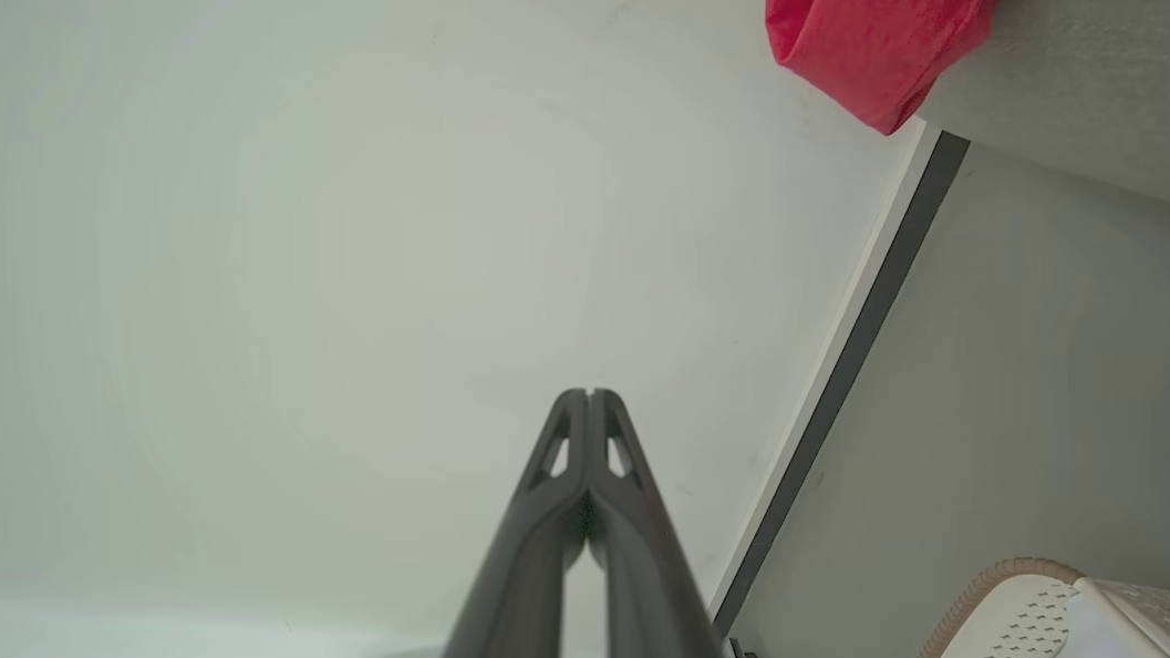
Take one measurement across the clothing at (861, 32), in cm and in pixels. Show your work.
Actual size ≈ 8.0 cm
Edge pixels: (767, 32), (989, 32)
Size in the image = 989 − 767 = 222 px
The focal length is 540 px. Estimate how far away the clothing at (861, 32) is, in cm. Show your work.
Distance from the camera = focal length × actual size / size in the image = 540 × 8.0 / 222 = 19.5 cm
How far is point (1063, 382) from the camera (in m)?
0.490
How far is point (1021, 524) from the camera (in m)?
0.514
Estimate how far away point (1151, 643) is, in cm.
27.5
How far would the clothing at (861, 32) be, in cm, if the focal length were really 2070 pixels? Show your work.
Distance from the camera = focal length × actual size / size in the image = 2070 × 8.0 / 222 = 74.6 cm
